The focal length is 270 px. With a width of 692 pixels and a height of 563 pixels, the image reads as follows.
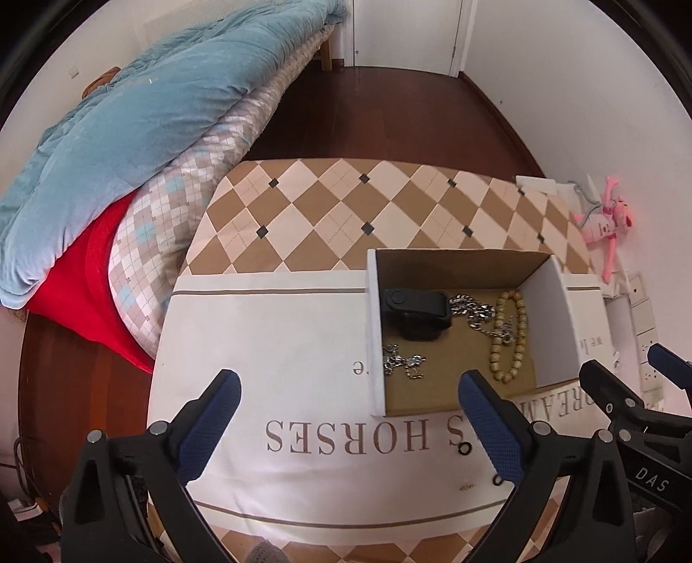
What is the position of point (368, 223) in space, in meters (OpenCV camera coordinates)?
(0.023, -0.080, 0.294)

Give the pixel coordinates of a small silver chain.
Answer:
(402, 362)

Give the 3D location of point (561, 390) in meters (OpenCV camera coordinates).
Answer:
(0.236, 0.106, 0.208)

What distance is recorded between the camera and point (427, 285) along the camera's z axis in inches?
9.66

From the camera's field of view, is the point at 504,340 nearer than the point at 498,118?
Yes

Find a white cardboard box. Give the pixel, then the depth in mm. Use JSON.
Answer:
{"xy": [373, 329], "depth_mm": 172}

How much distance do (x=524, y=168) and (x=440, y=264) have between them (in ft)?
4.314

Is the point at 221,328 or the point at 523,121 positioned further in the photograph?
the point at 523,121

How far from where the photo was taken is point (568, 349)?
6.64 inches

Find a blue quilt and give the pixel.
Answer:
(130, 113)

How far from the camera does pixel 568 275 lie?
266 millimetres

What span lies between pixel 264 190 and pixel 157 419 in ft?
1.006

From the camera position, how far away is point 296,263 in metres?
0.274

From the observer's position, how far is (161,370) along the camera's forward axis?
8.84 inches

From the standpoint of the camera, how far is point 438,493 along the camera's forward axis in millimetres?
178

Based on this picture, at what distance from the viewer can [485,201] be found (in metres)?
0.312

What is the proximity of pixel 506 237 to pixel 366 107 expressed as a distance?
1332 mm

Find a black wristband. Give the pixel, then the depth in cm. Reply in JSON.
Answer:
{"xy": [415, 303], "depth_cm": 19.6}

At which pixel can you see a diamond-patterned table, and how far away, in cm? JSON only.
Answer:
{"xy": [346, 208], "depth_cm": 30.3}

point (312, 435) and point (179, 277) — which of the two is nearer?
point (312, 435)

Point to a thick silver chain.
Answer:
[474, 310]

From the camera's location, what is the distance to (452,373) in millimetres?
224

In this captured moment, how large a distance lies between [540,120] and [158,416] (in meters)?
1.579
